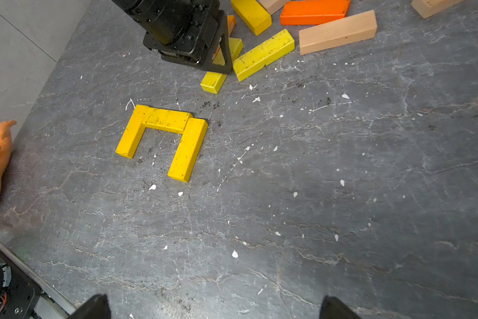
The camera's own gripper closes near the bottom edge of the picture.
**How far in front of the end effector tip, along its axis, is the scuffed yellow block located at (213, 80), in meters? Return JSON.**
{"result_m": 0.308}

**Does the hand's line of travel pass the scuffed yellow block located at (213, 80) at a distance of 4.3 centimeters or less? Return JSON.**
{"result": false}

